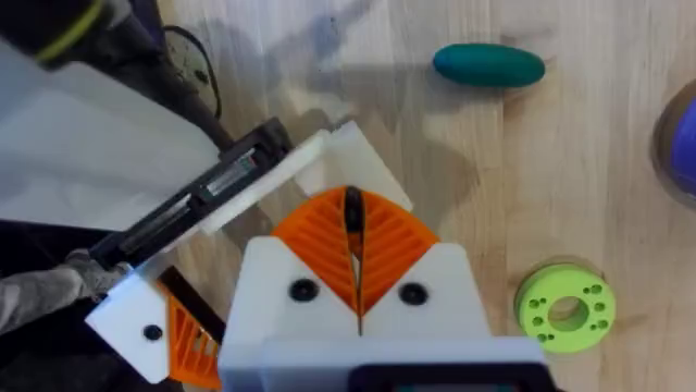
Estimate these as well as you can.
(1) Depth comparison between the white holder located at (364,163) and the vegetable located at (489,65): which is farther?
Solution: the vegetable
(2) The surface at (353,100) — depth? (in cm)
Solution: 35.7 cm
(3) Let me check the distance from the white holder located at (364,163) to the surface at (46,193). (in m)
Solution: 0.127 m
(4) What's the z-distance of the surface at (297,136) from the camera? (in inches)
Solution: 14.5 in
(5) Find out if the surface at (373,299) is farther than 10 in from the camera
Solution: no
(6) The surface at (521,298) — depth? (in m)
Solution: 0.383 m
